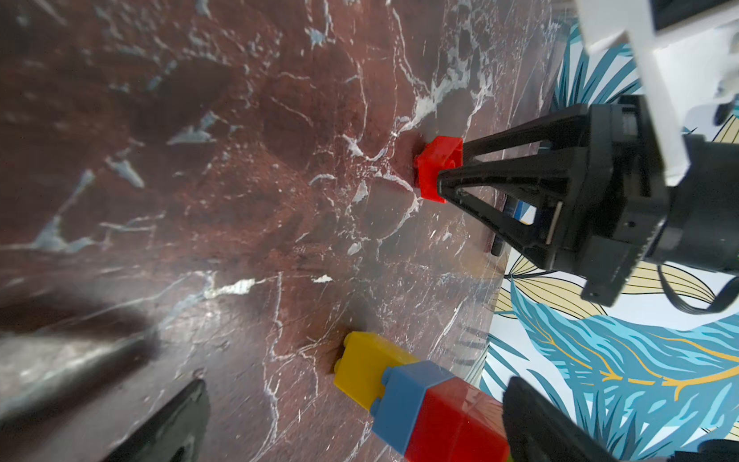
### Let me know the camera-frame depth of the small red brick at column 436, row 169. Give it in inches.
7.9 in

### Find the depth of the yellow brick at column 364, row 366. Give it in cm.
18.2 cm

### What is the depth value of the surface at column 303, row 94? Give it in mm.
119 mm

